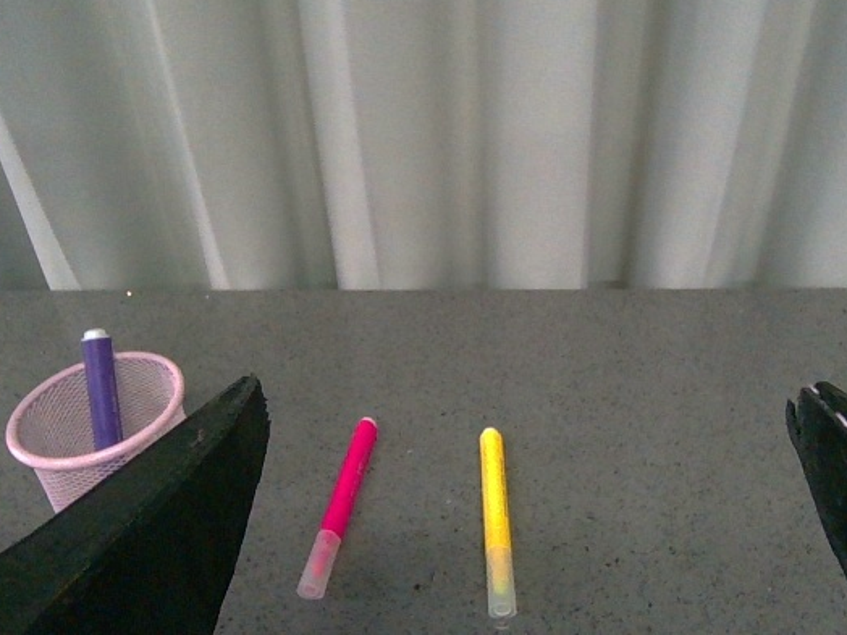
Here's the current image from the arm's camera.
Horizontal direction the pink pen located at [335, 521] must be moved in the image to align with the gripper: right.
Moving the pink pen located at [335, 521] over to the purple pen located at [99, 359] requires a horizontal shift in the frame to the left.
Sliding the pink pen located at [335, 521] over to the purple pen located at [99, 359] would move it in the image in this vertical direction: up.
